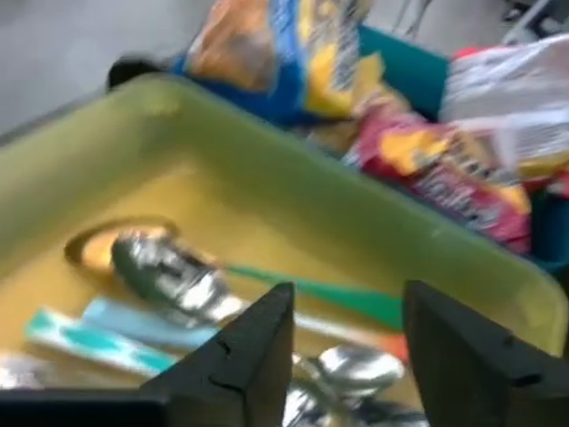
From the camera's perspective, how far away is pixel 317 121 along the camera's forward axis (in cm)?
26.8

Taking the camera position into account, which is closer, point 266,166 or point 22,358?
point 22,358

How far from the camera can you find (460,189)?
22.4cm

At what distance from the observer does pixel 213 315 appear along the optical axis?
0.21 metres

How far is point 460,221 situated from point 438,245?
1.7cm

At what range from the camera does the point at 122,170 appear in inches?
10.69

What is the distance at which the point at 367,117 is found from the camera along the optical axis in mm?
269

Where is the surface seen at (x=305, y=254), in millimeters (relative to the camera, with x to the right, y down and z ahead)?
(13, 25, 264)

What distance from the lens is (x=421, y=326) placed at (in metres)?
0.09

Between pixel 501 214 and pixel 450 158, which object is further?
pixel 450 158

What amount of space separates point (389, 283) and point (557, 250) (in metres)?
0.09

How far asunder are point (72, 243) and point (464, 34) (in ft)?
9.73

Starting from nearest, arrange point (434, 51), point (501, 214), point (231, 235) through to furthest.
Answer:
1. point (501, 214)
2. point (231, 235)
3. point (434, 51)

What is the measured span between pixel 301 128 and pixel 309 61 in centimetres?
4.0

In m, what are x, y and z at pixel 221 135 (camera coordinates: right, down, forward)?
(-0.037, -0.046, 0.259)

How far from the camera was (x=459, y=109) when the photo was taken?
283 mm

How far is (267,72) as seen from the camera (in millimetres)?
258
